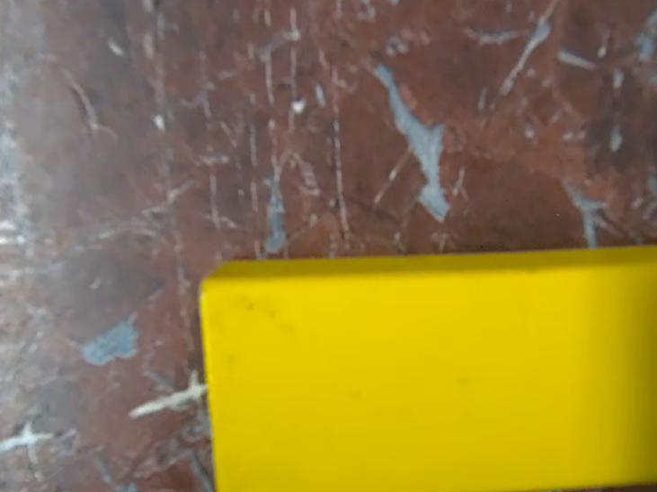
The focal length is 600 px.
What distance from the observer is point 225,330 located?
0.258 ft

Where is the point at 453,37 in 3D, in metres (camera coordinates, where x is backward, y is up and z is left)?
(-0.087, 0.028, -0.018)

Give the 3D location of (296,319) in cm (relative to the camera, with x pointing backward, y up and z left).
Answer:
(-7.8, -0.9, 0.4)

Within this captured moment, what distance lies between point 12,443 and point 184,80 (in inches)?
2.26

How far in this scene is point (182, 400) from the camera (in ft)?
0.315

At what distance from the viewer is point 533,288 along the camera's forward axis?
0.250 ft

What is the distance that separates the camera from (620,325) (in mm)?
76

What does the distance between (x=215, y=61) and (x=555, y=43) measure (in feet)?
0.160

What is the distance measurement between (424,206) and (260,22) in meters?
0.033

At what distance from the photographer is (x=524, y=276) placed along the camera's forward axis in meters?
0.076

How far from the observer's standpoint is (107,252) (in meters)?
0.093

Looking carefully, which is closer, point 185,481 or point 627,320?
point 627,320

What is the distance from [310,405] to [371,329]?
0.041 ft

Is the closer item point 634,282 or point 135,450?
point 634,282

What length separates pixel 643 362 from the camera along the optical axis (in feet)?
0.251

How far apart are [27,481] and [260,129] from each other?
0.062 metres

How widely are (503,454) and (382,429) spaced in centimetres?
1.7

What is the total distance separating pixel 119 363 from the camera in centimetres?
9.6

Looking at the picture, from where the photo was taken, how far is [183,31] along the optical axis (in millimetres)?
88

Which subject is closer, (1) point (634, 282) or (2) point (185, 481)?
(1) point (634, 282)

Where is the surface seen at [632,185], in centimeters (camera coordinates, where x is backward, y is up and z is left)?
(-8.8, 0.9, -4.7)
